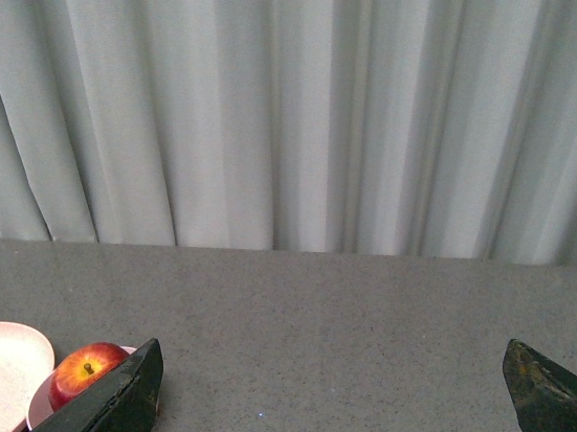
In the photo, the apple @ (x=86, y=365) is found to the left of the gripper.
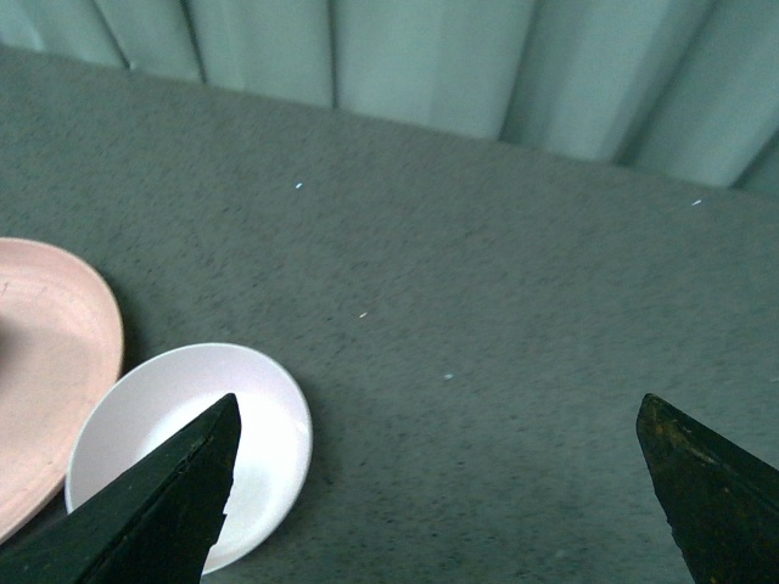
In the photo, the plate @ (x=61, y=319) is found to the left of the gripper.
